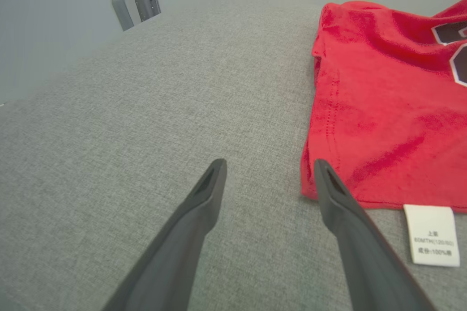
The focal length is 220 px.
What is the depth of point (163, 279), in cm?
5.9
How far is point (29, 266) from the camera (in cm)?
11.1
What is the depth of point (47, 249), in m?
0.12
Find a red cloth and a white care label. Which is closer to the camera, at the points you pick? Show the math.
Red cloth: at (430, 134), depth ≈ 15.3 cm
White care label: at (430, 218), depth ≈ 12.0 cm
Depths: 12.0 < 15.3
Closer: white care label
